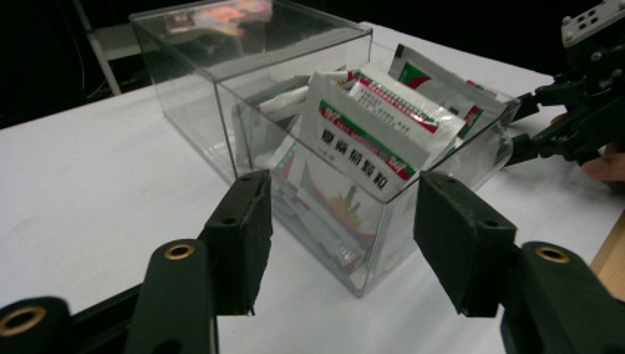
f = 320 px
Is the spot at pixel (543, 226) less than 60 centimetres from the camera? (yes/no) Yes
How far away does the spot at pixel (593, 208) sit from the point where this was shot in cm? Around 30.4 centimetres
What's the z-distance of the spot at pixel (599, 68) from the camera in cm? Around 27.9 centimetres
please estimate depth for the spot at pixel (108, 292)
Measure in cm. Around 23.1 centimetres
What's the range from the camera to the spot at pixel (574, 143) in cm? Around 29.8 centimetres
